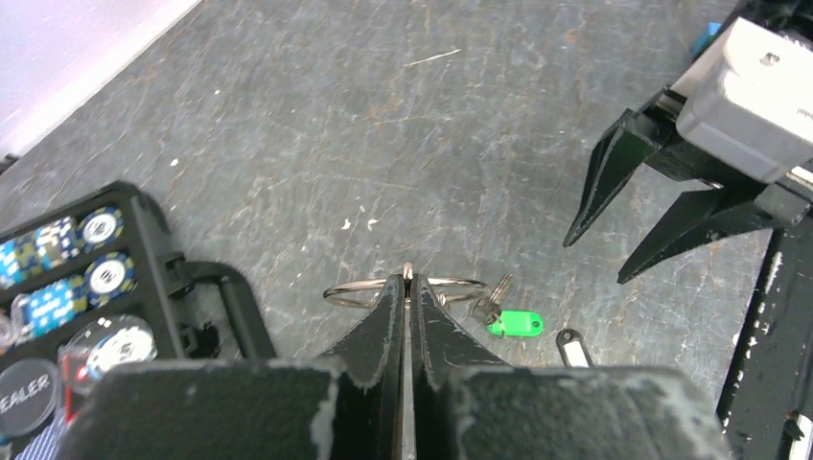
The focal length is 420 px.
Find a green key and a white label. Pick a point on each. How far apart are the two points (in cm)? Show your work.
Green key: at (518, 323), depth ≈ 35.4 cm
White label: at (108, 275), depth ≈ 32.7 cm
Difference in the image plane ≈ 33.5 cm
Depth difference = 35.4 − 32.7 = 2.7 cm
Total distance = √(difference in the image plane² + depth difference²) = √(33.5² + 2.7²) = 33.6 cm
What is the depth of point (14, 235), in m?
0.34
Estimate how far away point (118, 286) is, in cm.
32.3
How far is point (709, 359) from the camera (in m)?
0.34
